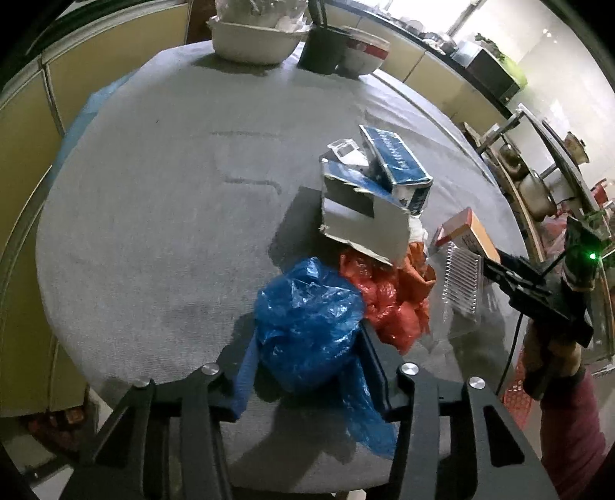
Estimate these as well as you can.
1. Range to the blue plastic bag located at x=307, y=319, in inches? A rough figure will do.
4 in
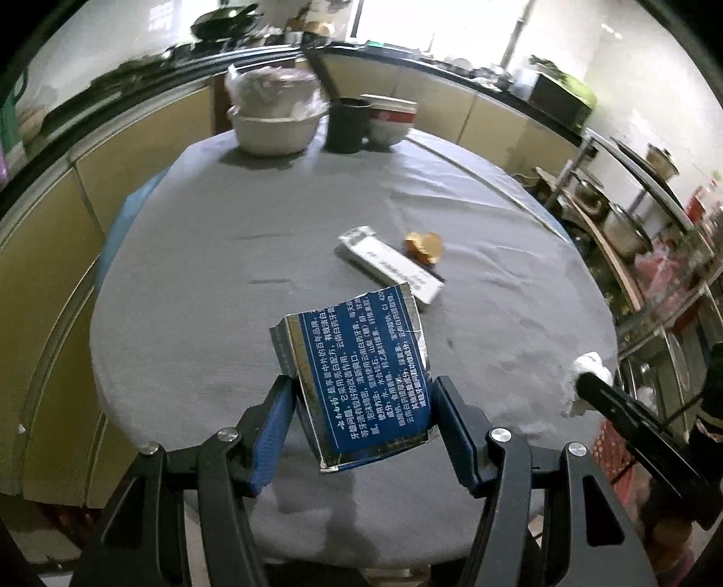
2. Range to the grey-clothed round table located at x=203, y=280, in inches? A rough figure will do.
10 in
